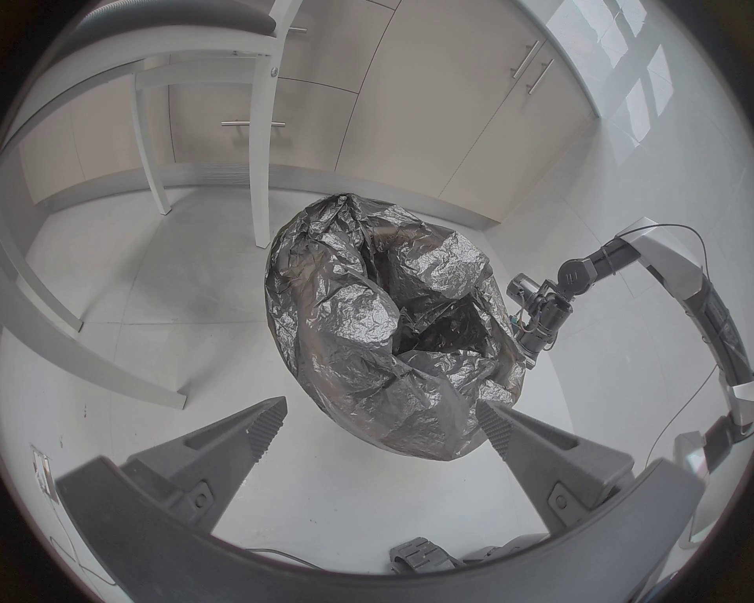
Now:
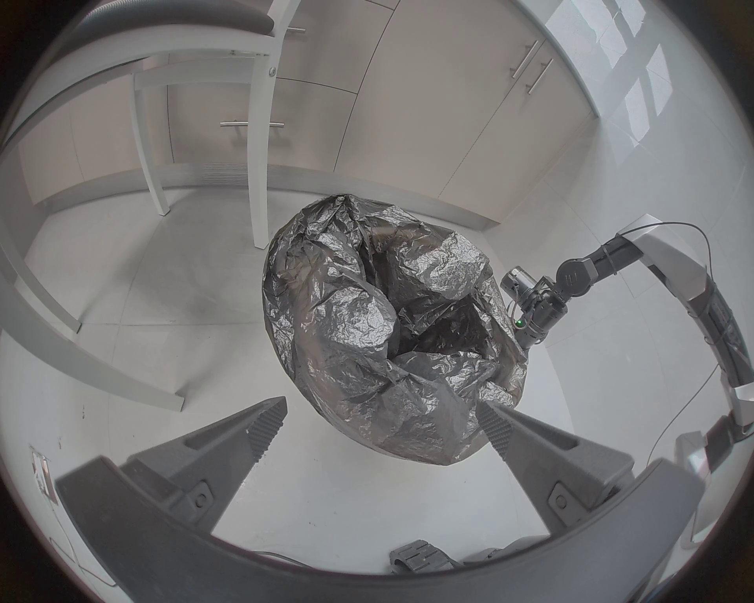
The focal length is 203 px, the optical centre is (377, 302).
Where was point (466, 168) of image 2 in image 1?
[466, 168]
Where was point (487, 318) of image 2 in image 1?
[486, 317]
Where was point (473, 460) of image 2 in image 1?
[474, 456]
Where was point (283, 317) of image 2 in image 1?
[285, 314]
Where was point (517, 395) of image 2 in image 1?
[515, 393]
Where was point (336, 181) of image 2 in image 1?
[337, 181]
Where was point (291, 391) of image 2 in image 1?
[292, 389]
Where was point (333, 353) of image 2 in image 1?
[338, 348]
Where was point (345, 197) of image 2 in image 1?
[348, 196]
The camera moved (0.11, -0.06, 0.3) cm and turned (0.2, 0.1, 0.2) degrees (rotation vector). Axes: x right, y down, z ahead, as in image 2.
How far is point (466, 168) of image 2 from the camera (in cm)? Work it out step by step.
In image 1: (466, 168)
Lens distortion: too large to triangulate
Depth ~ 57.4 cm
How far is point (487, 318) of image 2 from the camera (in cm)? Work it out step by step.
In image 1: (486, 317)
Lens distortion: too large to triangulate
Depth ~ 20.9 cm
